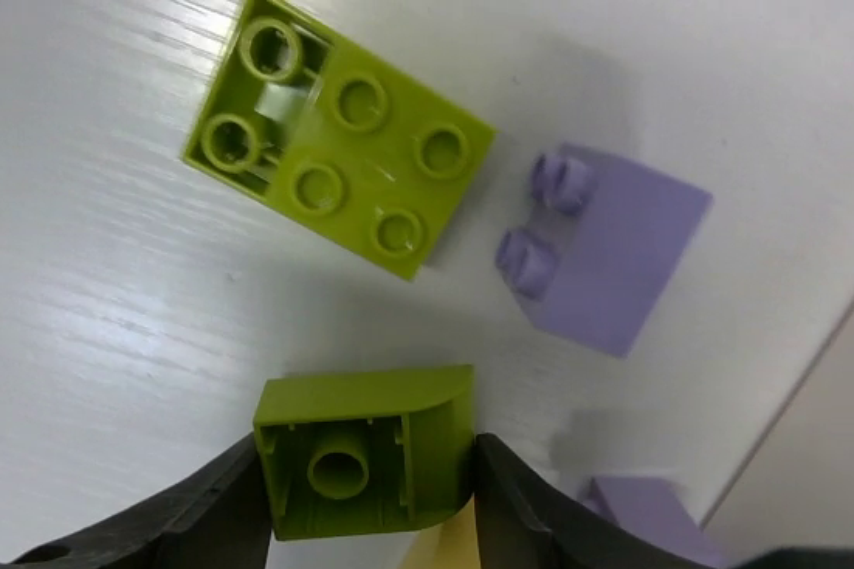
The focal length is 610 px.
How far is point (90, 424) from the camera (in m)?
0.148
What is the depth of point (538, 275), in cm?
10.7
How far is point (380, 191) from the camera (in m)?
0.107
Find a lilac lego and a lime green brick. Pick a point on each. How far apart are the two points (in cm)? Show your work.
Lilac lego: at (592, 259), depth ≈ 10.2 cm
Lime green brick: at (310, 124), depth ≈ 10.2 cm
Difference across the image ≈ 5.3 cm
Depth difference = 10.2 - 10.2 = 0.0 cm
Total distance = sqrt(difference across the image^2 + depth difference^2) = sqrt(5.3^2 + 0.0^2) = 5.3 cm
